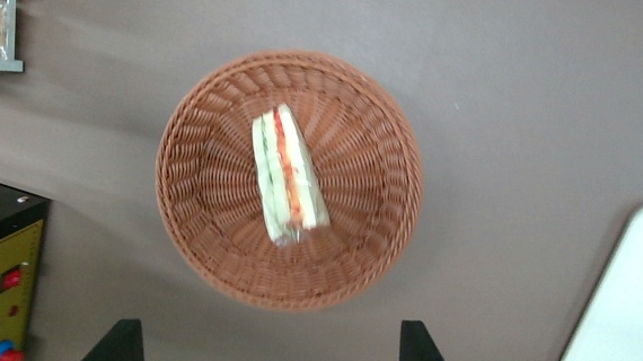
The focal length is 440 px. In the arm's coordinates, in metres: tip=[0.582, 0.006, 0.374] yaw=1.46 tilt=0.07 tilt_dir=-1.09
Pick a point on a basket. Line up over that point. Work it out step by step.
Basket: pixel (216, 249)
Going straight down, the gripper lands at: (309, 183)
Gap right in the picture ≈ -0.117 m
Gap up in the picture ≈ -0.097 m
Picture right, in the arm's axes = (cos(yaw), sin(yaw)) = (cos(1.46), sin(1.46)) = (0.111, 0.994)
Picture up, in the arm's axes = (-sin(yaw), cos(yaw)) = (-0.994, 0.111)
Move = gap right · picture right + gap up · picture up = -0.117 · (0.111, 0.994) + (-0.097) · (-0.994, 0.111) = (0.083, -0.127) m
New position = tip + move = (0.582, 0.006) + (0.083, -0.127) = (0.665, -0.121) m
Distance to move = √(0.083² + (-0.127)²) = 0.152 m
Lined up before the move (within 0.02 m)? 0.152 ≥ 0.02, so no
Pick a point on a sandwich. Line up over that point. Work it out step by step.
Sandwich: pixel (288, 179)
Going straight down, the gripper lands at: (309, 183)
Gap right in the picture ≈ -0.022 m
Gap up in the picture ≈ 0.004 m
Picture right, in the arm's axes = (cos(yaw), sin(yaw)) = (cos(1.46), sin(1.46)) = (0.111, 0.994)
Picture up, in the arm's axes = (-sin(yaw), cos(yaw)) = (-0.994, 0.111)
Move = gap right · picture right + gap up · picture up = -0.022 · (0.111, 0.994) + 0.004 · (-0.994, 0.111) = (-0.006, -0.021) m
New position = tip + move = (0.582, 0.006) + (-0.006, -0.021) = (0.576, -0.015) m
Distance to move = √((-0.006)² + (-0.021)²) = 0.022 m
Lined up before the move (within 0.02 m)? 0.022 ≥ 0.02, so no
